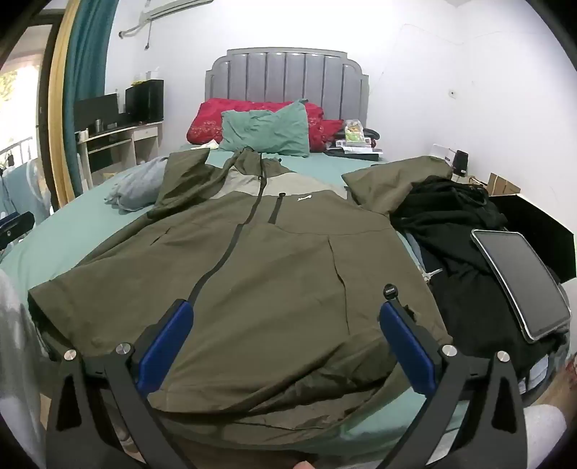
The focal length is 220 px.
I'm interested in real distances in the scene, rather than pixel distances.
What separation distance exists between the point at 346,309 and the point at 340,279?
2.42 inches

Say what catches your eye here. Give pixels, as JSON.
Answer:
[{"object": "tablet", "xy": [519, 281]}]

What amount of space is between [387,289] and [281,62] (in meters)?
2.00

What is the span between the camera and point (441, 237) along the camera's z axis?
374 millimetres

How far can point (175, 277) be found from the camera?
0.29 meters

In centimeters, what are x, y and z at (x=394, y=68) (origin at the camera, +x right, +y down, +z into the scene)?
(99.7, -158.8, 143.1)

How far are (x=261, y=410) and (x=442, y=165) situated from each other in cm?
79.6

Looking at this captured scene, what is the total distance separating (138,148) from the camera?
1694mm

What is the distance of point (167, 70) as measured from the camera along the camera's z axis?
4.801 feet

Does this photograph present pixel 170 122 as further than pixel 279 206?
Yes

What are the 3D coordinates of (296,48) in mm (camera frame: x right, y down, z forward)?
(86, -1647, 1388)

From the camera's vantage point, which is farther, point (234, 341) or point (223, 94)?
point (223, 94)

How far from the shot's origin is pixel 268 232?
0.43 metres

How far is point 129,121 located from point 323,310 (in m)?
2.33

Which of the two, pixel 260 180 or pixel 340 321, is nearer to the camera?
pixel 340 321

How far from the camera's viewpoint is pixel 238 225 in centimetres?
44.5

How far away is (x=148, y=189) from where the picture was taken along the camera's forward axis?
0.53 meters

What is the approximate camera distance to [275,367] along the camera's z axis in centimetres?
19.6
